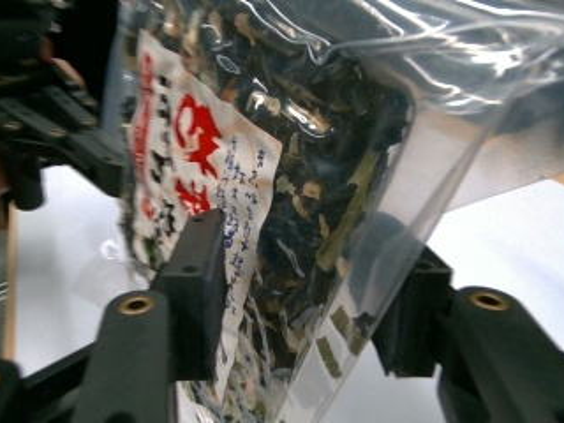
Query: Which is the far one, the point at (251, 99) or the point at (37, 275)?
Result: The point at (37, 275)
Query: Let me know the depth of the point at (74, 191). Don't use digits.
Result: Forty-five centimetres
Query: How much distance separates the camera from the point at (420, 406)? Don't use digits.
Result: Twenty-three centimetres
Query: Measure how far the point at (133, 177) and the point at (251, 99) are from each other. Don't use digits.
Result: Nine centimetres
